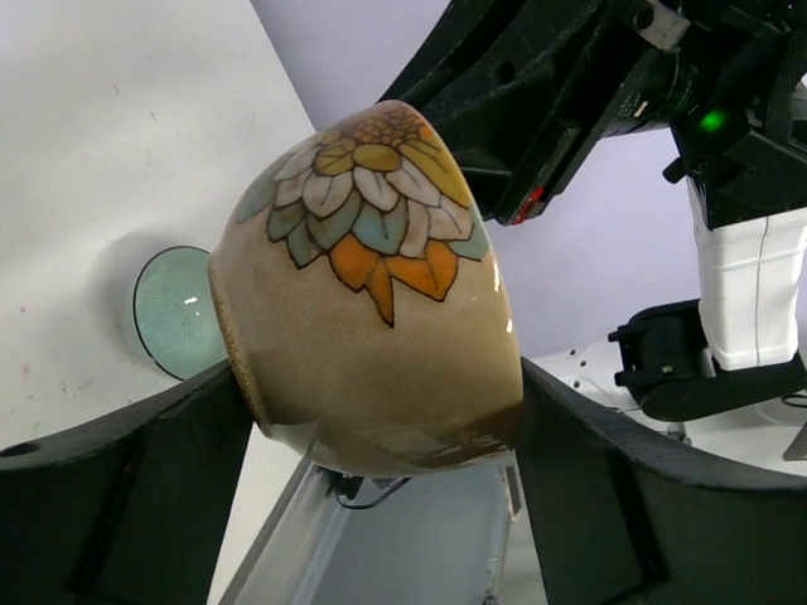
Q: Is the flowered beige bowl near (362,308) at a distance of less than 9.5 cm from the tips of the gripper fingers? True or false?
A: true
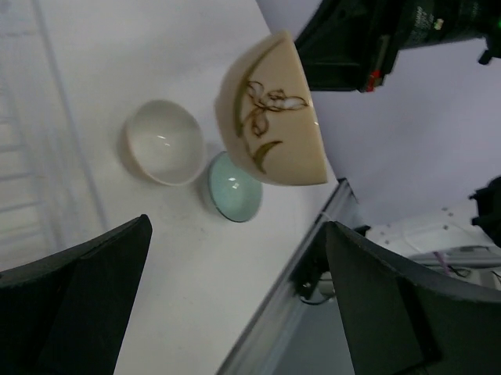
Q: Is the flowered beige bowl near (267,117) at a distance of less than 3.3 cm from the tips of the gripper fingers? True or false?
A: false
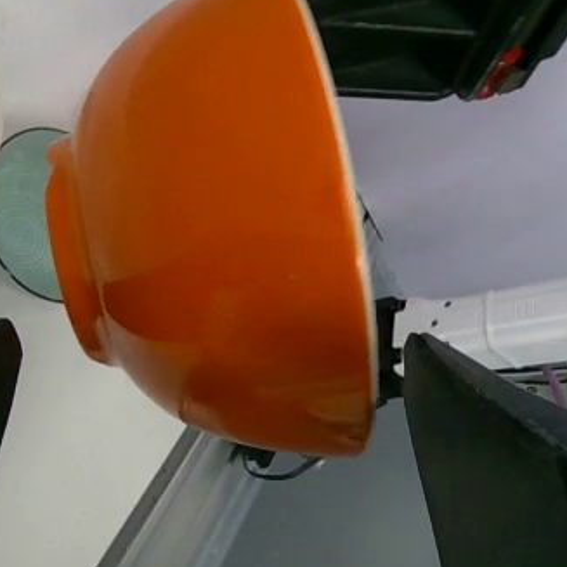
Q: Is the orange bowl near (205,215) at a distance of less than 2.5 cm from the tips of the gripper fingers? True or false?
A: false
